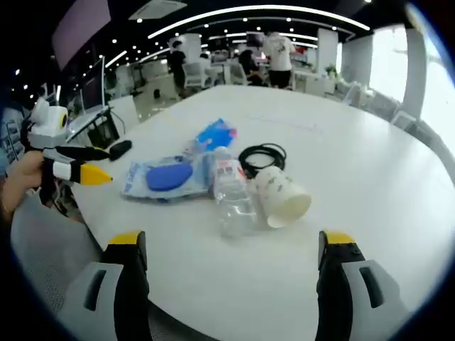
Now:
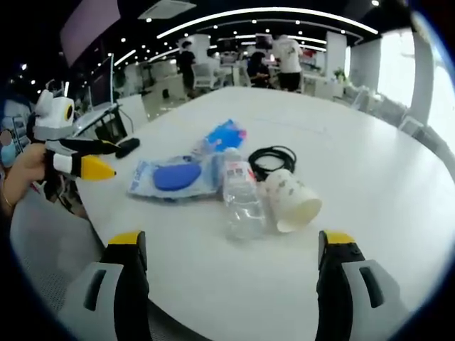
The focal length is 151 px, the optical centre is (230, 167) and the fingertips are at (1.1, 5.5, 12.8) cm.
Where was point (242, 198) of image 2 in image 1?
[232, 196]
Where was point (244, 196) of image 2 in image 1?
[234, 194]
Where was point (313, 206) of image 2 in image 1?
[302, 201]
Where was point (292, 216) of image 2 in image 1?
[281, 211]
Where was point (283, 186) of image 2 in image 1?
[272, 183]
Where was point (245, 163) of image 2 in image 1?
[235, 161]
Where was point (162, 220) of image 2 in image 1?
[156, 220]
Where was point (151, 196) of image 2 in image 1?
[144, 197]
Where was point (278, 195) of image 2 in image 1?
[267, 192]
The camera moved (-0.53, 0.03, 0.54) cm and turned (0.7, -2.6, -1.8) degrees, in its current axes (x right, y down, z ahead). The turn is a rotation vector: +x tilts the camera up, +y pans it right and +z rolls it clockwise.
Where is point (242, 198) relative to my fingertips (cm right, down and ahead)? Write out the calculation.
Same point in image 1: (232, 196)
Lens distortion: small
Corrected for the turn = (232, 196) rotated by (-0.7, 2.6, 1.8) degrees = (238, 198)
Parallax in x = 238 - 242 = -4 px, too small to triangulate
Estimated depth ~ 20.2 cm
Right of the camera = (x - centre x) * depth / focal length = (242 - 230) * 20.2 / 151 = 1.6 cm
Down from the camera = (y - centre y) * depth / focal length = (198 - 167) * 20.2 / 151 = 4.1 cm
From the fingertips = (right, down, depth) - fingertips = (1.6, 4.1, 20.2) - (1.1, 5.5, 12.8) = (0.5, -1.4, 7.4) cm
Between the fingers? no
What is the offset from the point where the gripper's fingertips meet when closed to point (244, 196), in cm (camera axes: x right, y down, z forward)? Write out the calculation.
Same point in image 1: (234, 194)
Lens distortion: small
Corrected for the turn = (234, 194) rotated by (-0.7, 2.6, 1.8) degrees = (240, 196)
Parallax in x = 240 - 244 = -4 px, too small to triangulate
Estimated depth ~ 20.2 cm
Right of the camera = (x - centre x) * depth / focal length = (244 - 230) * 20.2 / 151 = 1.9 cm
Down from the camera = (y - centre y) * depth / focal length = (196 - 167) * 20.2 / 151 = 3.9 cm
From the fingertips = (right, down, depth) - fingertips = (1.9, 3.9, 20.2) - (1.1, 5.5, 12.8) = (0.8, -1.6, 7.4) cm
Between the fingers? no
